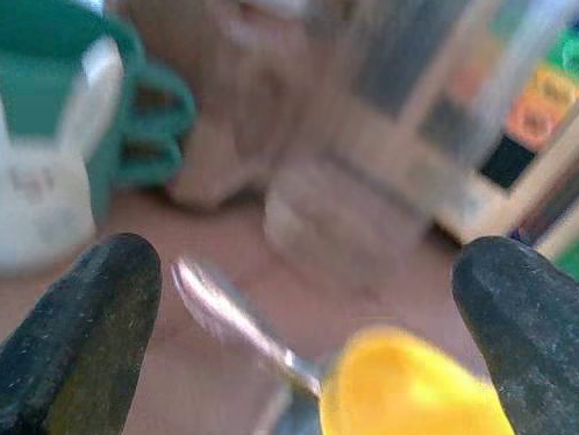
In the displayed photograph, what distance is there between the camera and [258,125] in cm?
23.0

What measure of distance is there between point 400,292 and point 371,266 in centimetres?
3.7

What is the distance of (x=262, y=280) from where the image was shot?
0.803 ft

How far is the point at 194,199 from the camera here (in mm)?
243

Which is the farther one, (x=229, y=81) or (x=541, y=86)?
(x=541, y=86)

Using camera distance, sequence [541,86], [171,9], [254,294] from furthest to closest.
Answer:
1. [541,86]
2. [254,294]
3. [171,9]

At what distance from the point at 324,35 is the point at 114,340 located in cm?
17.9

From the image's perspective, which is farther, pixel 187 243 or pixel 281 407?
pixel 187 243

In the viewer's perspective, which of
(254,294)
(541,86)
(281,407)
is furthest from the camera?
(541,86)

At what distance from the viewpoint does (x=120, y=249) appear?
0.09 metres

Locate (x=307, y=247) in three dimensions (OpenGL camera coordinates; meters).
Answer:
(0.010, -0.016, -0.256)

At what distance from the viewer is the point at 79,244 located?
0.19 meters

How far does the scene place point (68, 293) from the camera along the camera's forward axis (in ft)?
0.23

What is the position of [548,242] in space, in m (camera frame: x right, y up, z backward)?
(0.162, -0.016, -0.292)

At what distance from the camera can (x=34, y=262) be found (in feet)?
0.58

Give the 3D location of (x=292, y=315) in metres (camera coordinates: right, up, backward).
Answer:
(0.001, -0.050, -0.234)

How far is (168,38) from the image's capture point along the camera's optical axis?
0.21m

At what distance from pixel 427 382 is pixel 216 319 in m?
0.07

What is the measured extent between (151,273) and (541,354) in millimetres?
69

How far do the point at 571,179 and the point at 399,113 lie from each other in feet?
0.43

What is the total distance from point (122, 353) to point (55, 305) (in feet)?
0.05

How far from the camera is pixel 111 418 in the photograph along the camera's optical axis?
0.07 m
